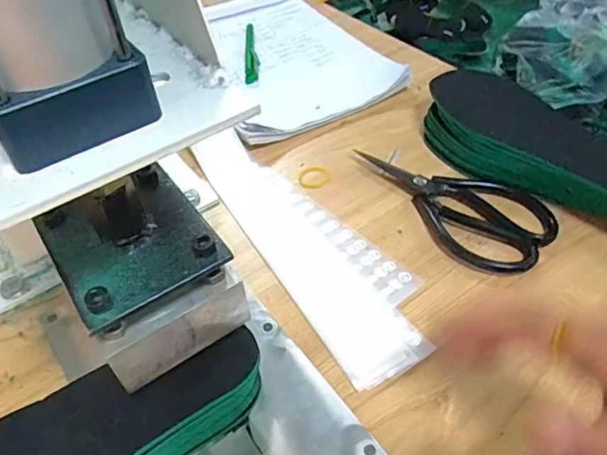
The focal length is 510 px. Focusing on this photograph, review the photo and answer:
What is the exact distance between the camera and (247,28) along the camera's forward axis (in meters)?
0.692

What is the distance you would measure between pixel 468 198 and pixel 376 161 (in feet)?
0.313

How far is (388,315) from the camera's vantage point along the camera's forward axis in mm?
383

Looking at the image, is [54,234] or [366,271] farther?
[366,271]

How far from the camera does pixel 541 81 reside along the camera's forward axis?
171.9 centimetres

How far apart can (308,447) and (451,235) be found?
209 millimetres

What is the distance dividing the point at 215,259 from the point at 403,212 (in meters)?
0.236

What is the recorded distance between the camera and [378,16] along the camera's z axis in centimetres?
234.6

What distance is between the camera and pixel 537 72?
170.7 centimetres

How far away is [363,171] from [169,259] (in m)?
0.277

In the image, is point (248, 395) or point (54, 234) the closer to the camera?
point (54, 234)

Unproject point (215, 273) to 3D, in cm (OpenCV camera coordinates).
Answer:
(-4.8, 2.5, 27.8)

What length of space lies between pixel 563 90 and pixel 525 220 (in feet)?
4.826

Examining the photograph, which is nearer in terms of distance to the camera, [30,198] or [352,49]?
[30,198]

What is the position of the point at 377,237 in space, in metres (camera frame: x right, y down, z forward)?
(0.064, 0.009, 0.439)

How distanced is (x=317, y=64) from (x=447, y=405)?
438 mm

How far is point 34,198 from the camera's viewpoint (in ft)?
0.603

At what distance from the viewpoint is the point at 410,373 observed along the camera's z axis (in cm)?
34.7

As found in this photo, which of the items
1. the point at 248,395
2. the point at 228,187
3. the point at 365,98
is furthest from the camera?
the point at 365,98

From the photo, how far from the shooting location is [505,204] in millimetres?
450

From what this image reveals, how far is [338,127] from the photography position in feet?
1.777

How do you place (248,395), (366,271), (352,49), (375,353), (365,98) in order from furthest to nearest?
(352,49), (365,98), (366,271), (375,353), (248,395)

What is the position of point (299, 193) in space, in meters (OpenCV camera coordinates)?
(-0.004, -0.032, 0.481)
